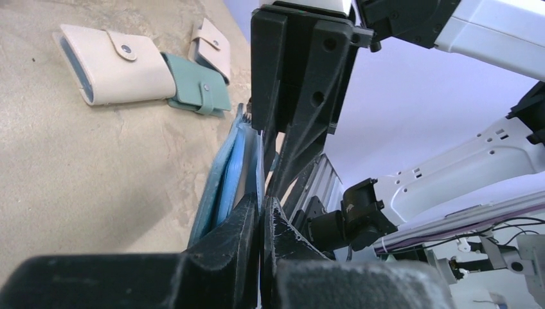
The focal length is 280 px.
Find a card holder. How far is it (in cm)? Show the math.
Pixel: (116, 64)
Opposite edges: (68, 65), (163, 60)
Apparent size = sqrt((163 - 68)^2 + (65 - 60)^2) = 95 px
Actual size: about 9.8 cm
Distance = focal length * actual size / apparent size = 280 * 9.8 / 95 = 28.9 cm
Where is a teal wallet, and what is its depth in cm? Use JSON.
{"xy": [201, 96], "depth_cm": 37.8}
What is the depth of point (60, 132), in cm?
22.9
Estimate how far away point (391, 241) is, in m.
0.75
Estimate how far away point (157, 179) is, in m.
0.29
